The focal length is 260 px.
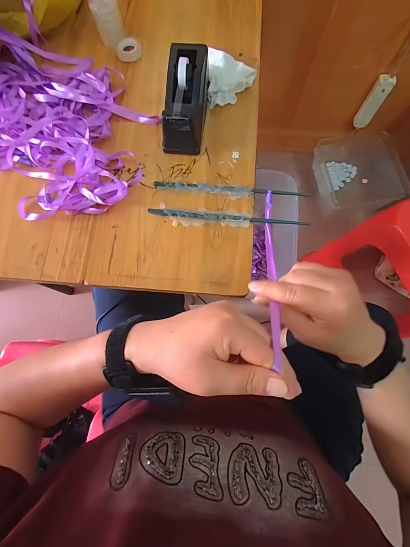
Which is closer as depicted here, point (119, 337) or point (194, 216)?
point (119, 337)

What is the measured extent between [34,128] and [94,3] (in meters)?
0.243

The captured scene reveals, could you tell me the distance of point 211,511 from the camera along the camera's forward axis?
19.4cm

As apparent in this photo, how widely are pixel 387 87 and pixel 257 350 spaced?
1154 millimetres

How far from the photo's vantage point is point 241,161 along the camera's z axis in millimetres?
419

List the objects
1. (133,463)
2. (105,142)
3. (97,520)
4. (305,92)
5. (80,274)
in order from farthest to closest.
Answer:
(305,92), (105,142), (80,274), (133,463), (97,520)

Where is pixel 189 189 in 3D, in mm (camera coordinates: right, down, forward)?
(-25, -128, 401)

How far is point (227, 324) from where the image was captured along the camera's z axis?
204 mm

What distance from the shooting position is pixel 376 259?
1.088 m

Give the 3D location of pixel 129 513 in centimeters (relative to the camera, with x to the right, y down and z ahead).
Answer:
(-5.3, 17.0, 18.5)

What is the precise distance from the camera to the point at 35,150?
0.413 m

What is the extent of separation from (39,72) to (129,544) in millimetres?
658

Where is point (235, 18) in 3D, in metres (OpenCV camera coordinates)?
(0.058, -0.492, 0.503)

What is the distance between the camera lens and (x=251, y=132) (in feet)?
1.424

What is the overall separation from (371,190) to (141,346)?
52.00 inches

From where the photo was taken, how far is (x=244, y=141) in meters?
0.428

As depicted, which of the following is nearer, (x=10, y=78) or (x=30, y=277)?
(x=30, y=277)

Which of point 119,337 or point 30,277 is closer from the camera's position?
point 119,337

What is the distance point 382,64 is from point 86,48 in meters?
0.942

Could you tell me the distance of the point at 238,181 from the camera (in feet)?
1.338

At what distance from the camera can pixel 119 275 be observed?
37.1 cm

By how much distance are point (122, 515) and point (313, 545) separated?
13.3 centimetres

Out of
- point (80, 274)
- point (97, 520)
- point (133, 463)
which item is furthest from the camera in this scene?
point (80, 274)
